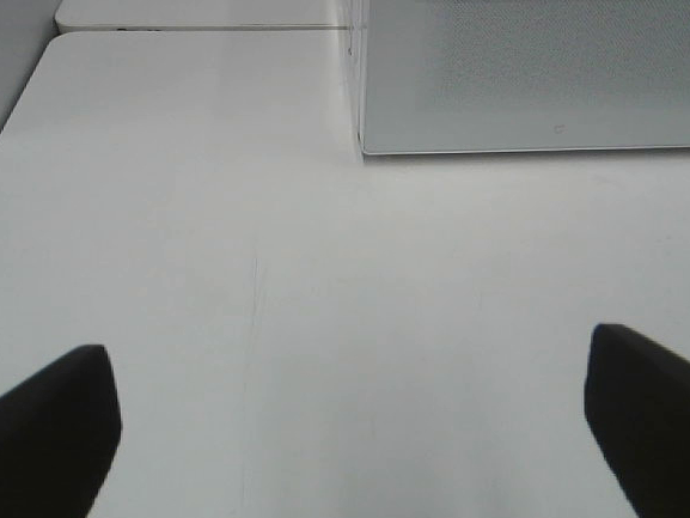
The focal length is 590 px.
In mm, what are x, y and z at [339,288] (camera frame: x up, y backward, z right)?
(-23, -461, -5)

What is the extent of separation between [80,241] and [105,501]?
0.217 m

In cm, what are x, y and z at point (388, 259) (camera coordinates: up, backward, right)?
(0.0, -48.0, 3.5)

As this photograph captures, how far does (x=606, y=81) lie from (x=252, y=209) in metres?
0.322

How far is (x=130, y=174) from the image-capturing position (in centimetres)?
54.1

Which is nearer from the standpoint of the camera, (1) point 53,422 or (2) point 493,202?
(1) point 53,422

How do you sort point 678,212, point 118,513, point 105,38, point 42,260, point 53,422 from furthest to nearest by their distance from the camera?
point 105,38 → point 678,212 → point 42,260 → point 118,513 → point 53,422

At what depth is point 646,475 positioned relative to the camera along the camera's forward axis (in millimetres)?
103

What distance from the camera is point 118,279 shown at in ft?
1.528

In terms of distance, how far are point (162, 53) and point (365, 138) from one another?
296 millimetres

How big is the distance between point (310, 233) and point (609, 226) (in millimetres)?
256

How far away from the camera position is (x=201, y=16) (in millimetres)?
718

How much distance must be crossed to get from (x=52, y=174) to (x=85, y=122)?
0.076 m

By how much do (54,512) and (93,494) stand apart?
0.014m

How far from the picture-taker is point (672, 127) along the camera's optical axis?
541mm

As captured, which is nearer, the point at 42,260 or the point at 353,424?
the point at 353,424

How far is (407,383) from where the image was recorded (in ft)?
1.347

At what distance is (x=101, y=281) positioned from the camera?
1.522 feet

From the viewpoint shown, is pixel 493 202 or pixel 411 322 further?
pixel 493 202

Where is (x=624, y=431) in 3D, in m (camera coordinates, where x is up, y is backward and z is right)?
(-0.031, -0.109, 0.051)

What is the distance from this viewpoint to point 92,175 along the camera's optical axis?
1.770ft

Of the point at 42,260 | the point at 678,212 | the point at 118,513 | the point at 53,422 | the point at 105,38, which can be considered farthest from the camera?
the point at 105,38

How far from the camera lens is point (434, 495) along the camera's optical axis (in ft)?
1.196
